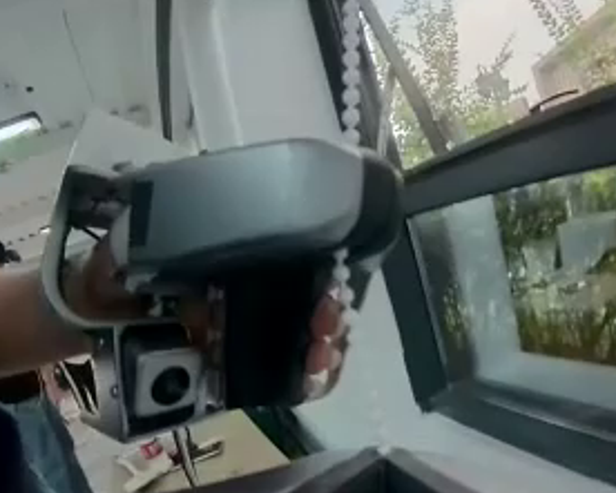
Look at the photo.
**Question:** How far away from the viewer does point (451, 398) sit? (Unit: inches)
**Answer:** Close to 32.7 in.

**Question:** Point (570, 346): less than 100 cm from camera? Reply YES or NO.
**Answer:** YES

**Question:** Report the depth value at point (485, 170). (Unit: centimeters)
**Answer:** Depth: 54.3 cm.

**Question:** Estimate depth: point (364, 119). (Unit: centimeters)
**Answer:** It's roughly 86.8 cm from the lens.

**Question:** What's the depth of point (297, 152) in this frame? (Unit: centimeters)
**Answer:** It's roughly 6.9 cm from the lens.

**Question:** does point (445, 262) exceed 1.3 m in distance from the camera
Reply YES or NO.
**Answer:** NO

